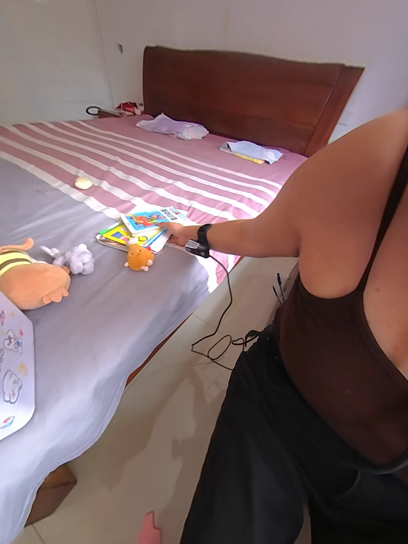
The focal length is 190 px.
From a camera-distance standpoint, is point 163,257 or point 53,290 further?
point 163,257

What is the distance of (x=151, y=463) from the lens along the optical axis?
38.46 inches

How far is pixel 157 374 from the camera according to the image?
825 millimetres

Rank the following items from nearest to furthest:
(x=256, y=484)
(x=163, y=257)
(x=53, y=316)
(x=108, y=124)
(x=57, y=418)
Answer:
(x=256, y=484) → (x=57, y=418) → (x=53, y=316) → (x=163, y=257) → (x=108, y=124)

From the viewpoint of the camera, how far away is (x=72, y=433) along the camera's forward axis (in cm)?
32.3

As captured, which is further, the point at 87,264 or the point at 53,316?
the point at 87,264

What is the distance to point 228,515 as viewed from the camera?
0.249 m

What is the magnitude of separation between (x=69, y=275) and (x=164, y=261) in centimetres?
23.6

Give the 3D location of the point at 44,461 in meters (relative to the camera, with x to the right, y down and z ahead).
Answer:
(-0.252, 0.298, 0.299)

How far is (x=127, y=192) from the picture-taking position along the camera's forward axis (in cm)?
88.6

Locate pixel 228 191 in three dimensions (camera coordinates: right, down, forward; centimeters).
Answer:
(13.2, -43.4, 101.1)

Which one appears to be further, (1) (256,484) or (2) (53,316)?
(2) (53,316)

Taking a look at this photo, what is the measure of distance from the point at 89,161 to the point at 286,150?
1.531 meters

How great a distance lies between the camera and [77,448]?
345 mm

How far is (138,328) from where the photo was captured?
0.423 m

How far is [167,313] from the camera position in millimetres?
485

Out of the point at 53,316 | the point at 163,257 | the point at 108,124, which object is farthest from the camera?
the point at 108,124

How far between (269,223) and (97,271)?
1.496 ft

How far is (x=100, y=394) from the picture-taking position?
35.3 cm

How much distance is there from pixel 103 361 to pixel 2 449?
6.17 inches

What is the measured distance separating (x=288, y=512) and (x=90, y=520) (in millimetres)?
923

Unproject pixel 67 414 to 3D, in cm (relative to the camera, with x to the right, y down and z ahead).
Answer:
(-22.9, 23.7, 31.6)

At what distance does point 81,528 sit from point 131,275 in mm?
975
